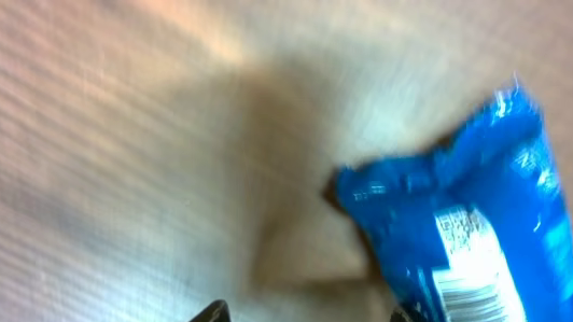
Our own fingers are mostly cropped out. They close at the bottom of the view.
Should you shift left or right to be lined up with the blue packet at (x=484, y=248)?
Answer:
Right.
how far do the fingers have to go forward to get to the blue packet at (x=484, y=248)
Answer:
About 9 millimetres.
